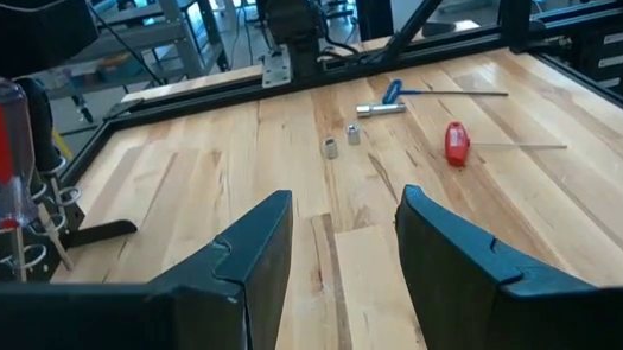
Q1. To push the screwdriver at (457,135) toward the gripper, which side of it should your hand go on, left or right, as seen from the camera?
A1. right

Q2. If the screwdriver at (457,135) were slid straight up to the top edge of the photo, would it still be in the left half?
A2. no

